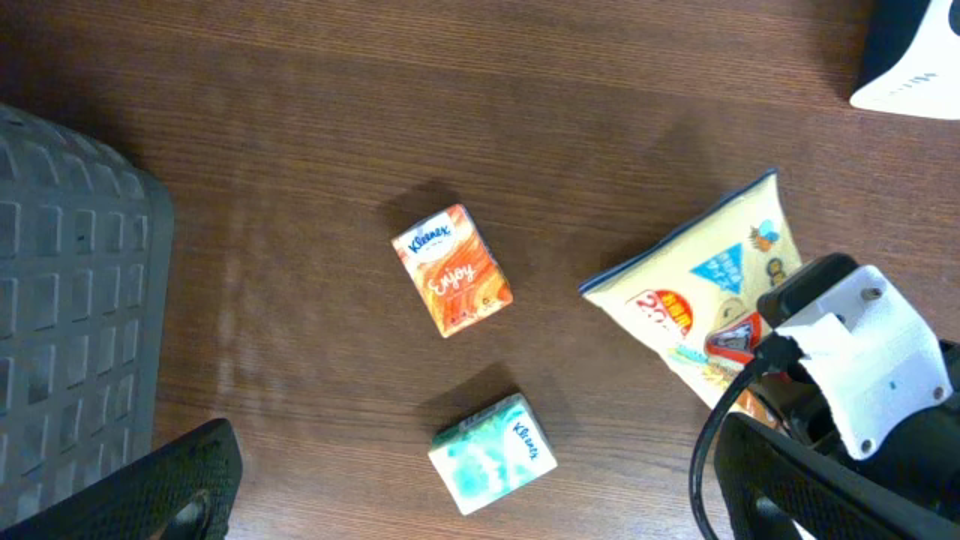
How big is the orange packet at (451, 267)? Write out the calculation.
Real span ≈ 7.5 cm
Edges: (425, 219), (480, 319)
Span in pixels = √((480 − 425)² + (319 − 219)²) = 114 px
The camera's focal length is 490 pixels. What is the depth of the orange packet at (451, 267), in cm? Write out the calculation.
Depth = focal length × real span ÷ span in pixels = 490 × 7.5 ÷ 114 = 32.2 cm
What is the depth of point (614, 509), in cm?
35.6
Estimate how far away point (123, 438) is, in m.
0.313
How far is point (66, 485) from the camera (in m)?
0.264
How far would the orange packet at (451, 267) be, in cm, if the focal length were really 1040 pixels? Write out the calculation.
Depth = focal length × real span ÷ span in pixels = 1040 × 7.5 ÷ 114 = 68.4 cm
